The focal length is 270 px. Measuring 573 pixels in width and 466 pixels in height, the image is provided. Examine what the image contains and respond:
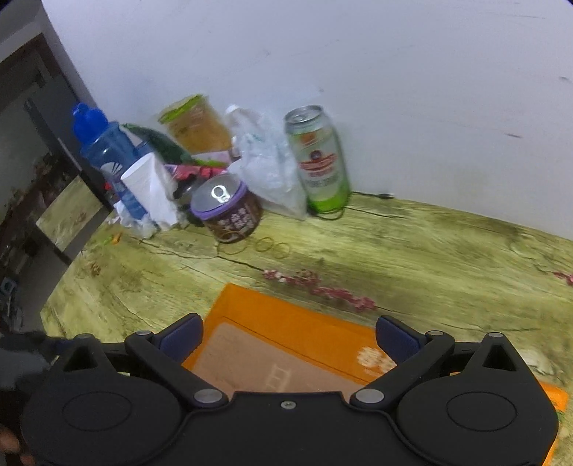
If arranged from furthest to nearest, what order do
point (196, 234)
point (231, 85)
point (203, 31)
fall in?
point (196, 234) → point (231, 85) → point (203, 31)

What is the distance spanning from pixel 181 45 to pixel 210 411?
49.3 centimetres

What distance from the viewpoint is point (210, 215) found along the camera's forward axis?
0.405 metres

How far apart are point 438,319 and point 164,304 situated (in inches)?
15.89

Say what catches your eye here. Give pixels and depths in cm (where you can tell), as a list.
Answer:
- green beer can (319,158): 35.3 cm
- orange flat box (289,345): 23.3 cm
- green wood-grain table (436,257): 32.1 cm
- clear plastic bag (267,169)
- white paper cup (150,187): 47.5 cm
- yellow packet (196,123): 49.3 cm

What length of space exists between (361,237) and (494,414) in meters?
0.353

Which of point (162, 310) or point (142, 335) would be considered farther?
point (162, 310)

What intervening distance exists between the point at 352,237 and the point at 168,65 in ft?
1.448

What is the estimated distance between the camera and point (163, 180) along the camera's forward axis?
0.483 metres

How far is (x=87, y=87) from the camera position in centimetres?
57.9

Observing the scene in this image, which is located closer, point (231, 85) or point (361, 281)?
point (361, 281)

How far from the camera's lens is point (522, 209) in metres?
0.279

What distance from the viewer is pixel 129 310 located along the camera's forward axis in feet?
1.415

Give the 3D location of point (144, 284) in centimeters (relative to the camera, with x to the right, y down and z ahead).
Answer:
(-27.0, 9.4, 46.4)

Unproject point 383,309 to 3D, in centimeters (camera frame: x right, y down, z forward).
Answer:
(11.4, 8.9, 30.1)

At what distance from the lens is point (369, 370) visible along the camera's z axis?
201 millimetres

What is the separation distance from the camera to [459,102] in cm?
24.3

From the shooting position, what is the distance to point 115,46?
1.332ft
